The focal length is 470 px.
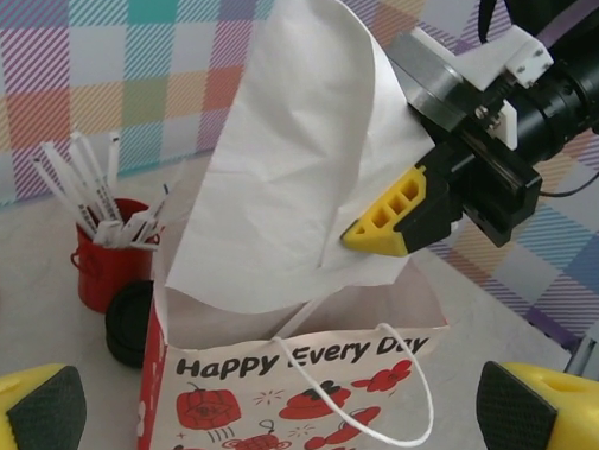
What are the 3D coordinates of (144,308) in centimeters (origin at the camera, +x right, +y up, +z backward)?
(-18.5, -9.9, -54.9)

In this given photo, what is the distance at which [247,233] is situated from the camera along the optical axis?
264 mm

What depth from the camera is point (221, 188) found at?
0.244m

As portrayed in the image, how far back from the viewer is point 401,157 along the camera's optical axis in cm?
24.9

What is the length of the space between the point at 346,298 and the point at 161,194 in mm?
457

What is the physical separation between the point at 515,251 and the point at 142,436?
71.2cm

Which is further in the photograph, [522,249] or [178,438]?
[522,249]

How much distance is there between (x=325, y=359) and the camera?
12.93 inches

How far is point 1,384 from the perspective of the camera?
0.261 feet

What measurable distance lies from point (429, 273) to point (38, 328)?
619mm

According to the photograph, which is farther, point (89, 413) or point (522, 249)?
point (522, 249)

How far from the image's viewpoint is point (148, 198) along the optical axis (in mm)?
774

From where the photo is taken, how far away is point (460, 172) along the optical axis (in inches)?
10.10

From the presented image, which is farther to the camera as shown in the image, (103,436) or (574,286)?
(574,286)

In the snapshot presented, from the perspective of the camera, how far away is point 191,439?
35.7 cm

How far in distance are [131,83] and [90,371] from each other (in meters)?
0.448

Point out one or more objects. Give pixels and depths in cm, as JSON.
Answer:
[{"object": "black disc", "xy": [129, 327], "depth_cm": 52.9}]

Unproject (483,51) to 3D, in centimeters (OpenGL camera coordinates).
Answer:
(8.0, 7.5, -20.2)
